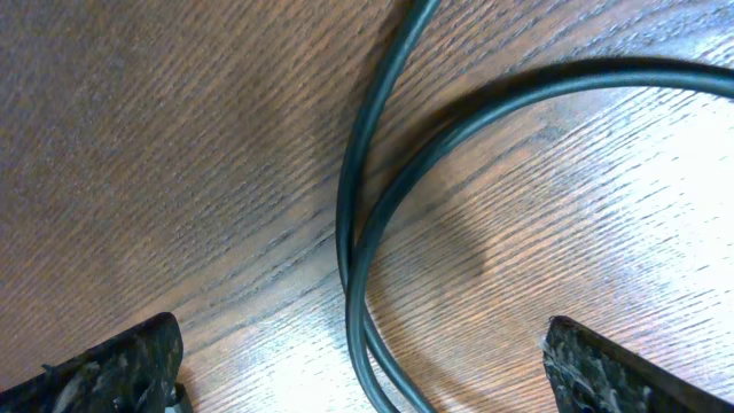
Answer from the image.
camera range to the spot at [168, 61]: 0.104 m
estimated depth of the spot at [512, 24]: 0.087 m
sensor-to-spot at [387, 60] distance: 0.092 m
